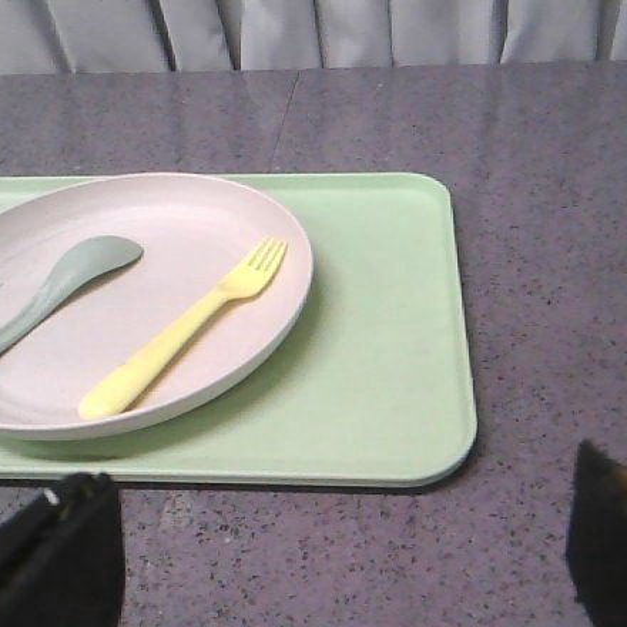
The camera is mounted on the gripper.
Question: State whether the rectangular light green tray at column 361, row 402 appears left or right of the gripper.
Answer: Right.

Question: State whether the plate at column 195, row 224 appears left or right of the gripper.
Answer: Left.

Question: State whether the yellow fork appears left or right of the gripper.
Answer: Left.

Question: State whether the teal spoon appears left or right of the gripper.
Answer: Left.

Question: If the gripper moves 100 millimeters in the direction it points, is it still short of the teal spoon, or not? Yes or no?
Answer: Yes.

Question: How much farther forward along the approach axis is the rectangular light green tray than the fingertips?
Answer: 212 millimeters.

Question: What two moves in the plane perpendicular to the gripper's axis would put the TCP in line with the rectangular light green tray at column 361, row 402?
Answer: Right: 13 millimeters, then down: 86 millimeters.

